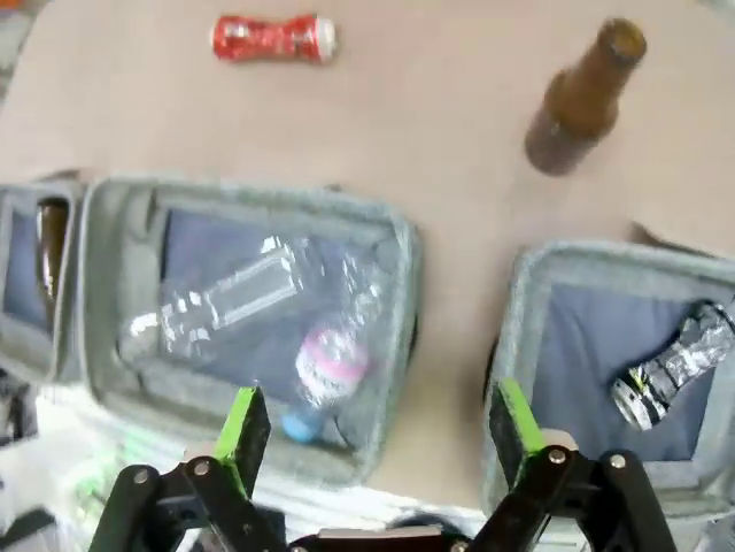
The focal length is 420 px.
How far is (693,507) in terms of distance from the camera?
0.26 meters

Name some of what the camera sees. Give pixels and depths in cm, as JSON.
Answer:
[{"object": "silver-grey crushed can", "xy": [678, 366], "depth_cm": 27.7}]

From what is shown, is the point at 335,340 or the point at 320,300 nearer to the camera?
the point at 335,340

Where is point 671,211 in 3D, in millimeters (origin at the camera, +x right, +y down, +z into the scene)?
(286, -69, 317)

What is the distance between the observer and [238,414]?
0.385ft

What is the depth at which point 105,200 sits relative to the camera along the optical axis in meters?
0.33

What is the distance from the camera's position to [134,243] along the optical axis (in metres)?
0.39

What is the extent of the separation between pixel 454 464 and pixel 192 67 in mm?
510

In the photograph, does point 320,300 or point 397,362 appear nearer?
point 397,362

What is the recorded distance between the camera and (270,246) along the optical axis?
0.39m

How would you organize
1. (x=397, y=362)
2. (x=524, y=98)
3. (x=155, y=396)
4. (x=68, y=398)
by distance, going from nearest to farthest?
(x=397, y=362) → (x=524, y=98) → (x=155, y=396) → (x=68, y=398)

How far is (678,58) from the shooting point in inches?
11.97

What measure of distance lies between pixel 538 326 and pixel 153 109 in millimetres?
478

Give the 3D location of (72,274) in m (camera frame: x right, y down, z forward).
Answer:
(-0.318, -0.010, 0.372)

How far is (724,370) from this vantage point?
0.978ft

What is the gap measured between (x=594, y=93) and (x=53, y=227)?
1.799ft

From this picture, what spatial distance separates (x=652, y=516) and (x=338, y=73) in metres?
0.42

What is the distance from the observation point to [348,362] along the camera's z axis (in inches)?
12.34
